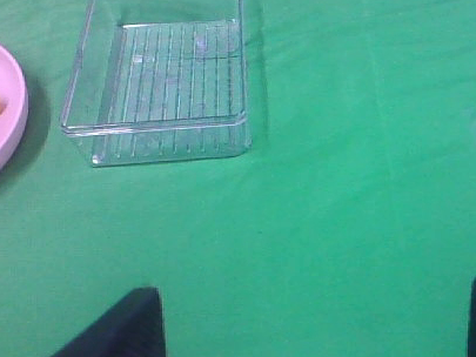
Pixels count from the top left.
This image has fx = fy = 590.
Projected onto the approach axis, the distance from the fingertips to the green cloth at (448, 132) comes to 35 cm.
With respect to the gripper tips, the lateral displacement of the green cloth is 12 cm to the right.
